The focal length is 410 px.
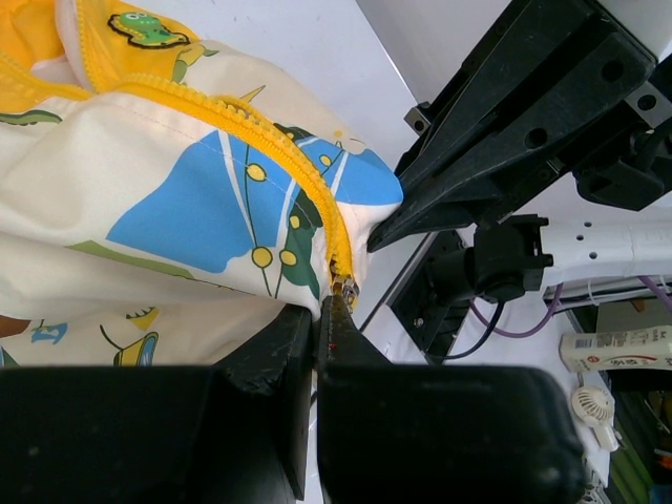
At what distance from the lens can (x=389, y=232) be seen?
169 mm

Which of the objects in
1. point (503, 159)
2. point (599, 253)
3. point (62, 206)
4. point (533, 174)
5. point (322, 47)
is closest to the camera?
point (62, 206)

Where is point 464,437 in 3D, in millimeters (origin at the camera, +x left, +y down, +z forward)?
(-10, 13, 30)

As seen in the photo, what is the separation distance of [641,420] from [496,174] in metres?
3.80

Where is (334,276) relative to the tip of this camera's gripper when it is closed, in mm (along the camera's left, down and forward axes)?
(-5, -9, 1)

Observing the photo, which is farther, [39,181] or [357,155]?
[357,155]

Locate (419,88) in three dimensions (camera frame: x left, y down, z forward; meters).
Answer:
(-0.140, -0.280, 0.689)

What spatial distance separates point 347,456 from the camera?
30mm

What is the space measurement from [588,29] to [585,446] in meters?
0.77

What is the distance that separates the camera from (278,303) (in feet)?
0.42

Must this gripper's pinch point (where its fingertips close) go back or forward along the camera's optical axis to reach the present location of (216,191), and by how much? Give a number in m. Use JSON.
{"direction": "back", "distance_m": 0.029}

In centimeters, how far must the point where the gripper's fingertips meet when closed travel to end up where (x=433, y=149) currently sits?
7.9

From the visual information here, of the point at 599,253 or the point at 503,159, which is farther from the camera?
the point at 599,253

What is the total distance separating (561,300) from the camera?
76.3cm

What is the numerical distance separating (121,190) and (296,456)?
0.09 meters

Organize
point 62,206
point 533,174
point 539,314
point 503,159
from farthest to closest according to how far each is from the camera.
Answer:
point 539,314 > point 533,174 > point 503,159 > point 62,206

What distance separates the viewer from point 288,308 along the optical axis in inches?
4.82

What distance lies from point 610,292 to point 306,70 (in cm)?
62.7

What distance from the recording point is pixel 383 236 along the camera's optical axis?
169 millimetres

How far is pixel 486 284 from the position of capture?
0.46m

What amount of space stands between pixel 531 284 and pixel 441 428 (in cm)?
45.7

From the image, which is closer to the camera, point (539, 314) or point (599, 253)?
point (599, 253)

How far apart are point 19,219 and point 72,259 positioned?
1.9 cm

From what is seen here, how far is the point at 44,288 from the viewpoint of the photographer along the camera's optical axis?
0.439ft

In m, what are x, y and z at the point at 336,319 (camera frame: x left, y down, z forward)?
(0.000, 0.017, 0.112)

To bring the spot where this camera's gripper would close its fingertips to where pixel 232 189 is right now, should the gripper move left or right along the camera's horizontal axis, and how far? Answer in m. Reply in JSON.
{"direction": "left", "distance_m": 0.024}

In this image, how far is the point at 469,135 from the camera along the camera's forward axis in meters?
0.17
